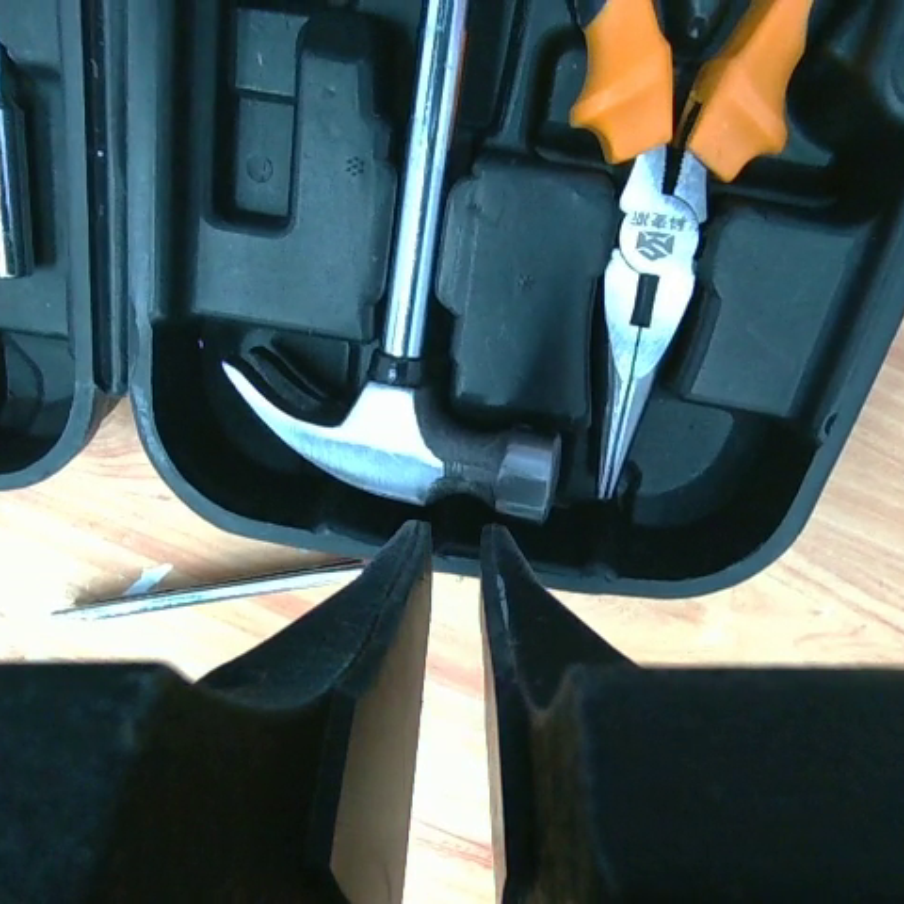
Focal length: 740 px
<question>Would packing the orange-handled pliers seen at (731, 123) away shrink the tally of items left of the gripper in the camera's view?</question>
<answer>no</answer>
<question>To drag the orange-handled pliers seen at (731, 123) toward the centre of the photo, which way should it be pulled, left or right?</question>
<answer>left</answer>
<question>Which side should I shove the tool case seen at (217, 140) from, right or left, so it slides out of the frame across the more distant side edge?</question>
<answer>left</answer>
